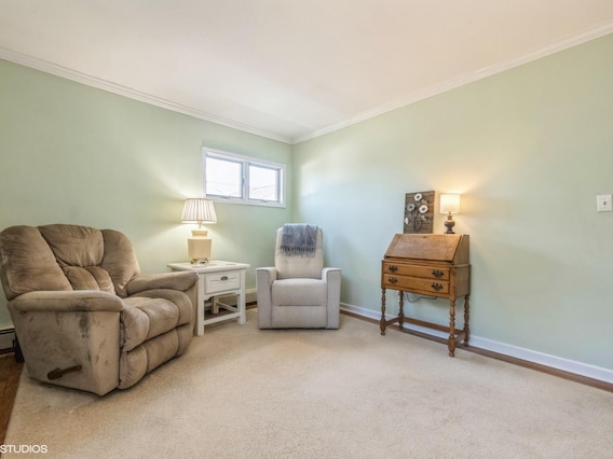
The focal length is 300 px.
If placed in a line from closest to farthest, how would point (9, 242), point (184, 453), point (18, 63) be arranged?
point (184, 453) → point (9, 242) → point (18, 63)

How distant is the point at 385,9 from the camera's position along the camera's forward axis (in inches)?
72.8

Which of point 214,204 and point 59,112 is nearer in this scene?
point 59,112

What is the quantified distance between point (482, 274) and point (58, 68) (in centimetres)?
397

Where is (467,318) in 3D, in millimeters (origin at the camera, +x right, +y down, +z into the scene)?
(1394, 769, 2631)

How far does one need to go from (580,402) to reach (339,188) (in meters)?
2.76

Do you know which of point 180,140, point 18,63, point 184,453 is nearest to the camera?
point 184,453

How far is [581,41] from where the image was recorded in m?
2.11

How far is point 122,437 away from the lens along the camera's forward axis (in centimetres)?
139

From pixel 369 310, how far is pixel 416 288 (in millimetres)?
936

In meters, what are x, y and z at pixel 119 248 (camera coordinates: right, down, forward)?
(-1.58, 0.16, 2.53)

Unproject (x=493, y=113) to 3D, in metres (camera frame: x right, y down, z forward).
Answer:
(1.55, -0.96, 2.52)

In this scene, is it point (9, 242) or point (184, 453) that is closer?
point (184, 453)

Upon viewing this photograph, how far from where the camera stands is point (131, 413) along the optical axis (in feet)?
5.19

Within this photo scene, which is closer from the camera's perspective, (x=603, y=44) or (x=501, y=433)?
(x=501, y=433)

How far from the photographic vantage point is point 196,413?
1594 millimetres

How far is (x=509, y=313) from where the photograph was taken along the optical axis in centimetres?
243

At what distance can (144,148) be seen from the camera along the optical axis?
3.05m

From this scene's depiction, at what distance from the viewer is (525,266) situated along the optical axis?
235 centimetres

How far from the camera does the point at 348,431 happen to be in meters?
1.48

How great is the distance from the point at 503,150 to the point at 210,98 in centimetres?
275

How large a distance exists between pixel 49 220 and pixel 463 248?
3.49 meters

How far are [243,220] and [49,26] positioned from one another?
2398 millimetres
